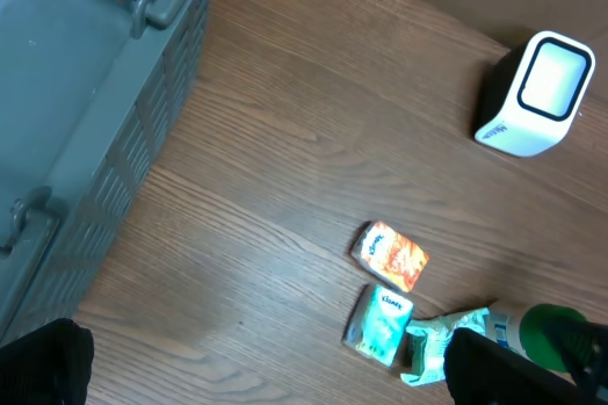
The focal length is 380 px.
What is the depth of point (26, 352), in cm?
7.5
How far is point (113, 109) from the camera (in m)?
0.212
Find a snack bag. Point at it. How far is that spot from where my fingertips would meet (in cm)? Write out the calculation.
Where the fingertips would meet: pixel (262, 343), depth ≈ 9.5 cm
Snack bag: pixel (392, 257), depth ≈ 42.2 cm
Ahead = object depth - fingertip depth = 42.2 - 9.5 = 32.7 cm
Right of the fingertips ≈ 14.2 cm
Down from the fingertips ≈ 1.9 cm
Straight-line distance = sqrt(ahead^2 + right^2 + down^2) = sqrt(32.7^2 + 14.2^2 + 1.9^2) = 35.7 cm
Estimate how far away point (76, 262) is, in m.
0.275
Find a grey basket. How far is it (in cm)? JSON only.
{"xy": [44, 82], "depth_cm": 39.4}
